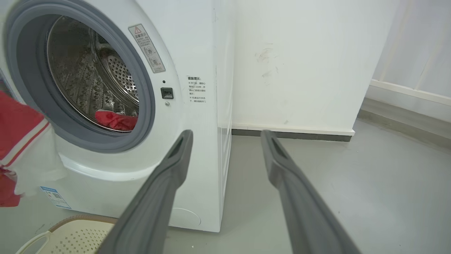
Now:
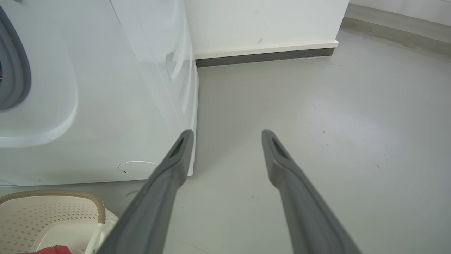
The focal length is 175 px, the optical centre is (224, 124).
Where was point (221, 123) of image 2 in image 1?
[247, 187]
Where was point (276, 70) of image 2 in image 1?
[298, 147]
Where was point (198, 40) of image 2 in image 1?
[236, 115]
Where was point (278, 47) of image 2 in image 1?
[301, 129]
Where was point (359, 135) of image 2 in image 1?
[375, 220]
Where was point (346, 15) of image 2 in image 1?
[363, 108]
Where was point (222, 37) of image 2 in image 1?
[255, 115]
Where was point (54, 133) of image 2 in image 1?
[136, 175]
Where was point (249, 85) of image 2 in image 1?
hidden
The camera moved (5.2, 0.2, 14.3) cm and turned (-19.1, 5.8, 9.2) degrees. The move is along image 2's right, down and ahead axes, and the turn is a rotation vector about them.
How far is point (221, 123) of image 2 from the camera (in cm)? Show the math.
In image 1: (247, 187)
Lens distortion: small
Corrected for the turn = (247, 187) rotated by (19.1, -5.8, -9.2) degrees = (233, 123)
Parallax in x = 233 - 221 = 12 px
Pixels from centre = 233 - 224 = 9 px
Depth = (focal length * move right - pixels from centre * move ahead) / parallax = (175 * 5.2 - 9 * 14.3) / 12 = (910 - 128.7) / 12 = 781.3 / 12 = 65.1 cm
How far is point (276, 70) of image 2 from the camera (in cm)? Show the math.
In image 1: (298, 147)
Lens distortion: small
Corrected for the turn = (298, 147) rotated by (19.1, -5.8, -9.2) degrees = (277, 78)
Parallax in y = 78 - 70 = 8 px, too small to triangulate
Depth: about 82.2 cm
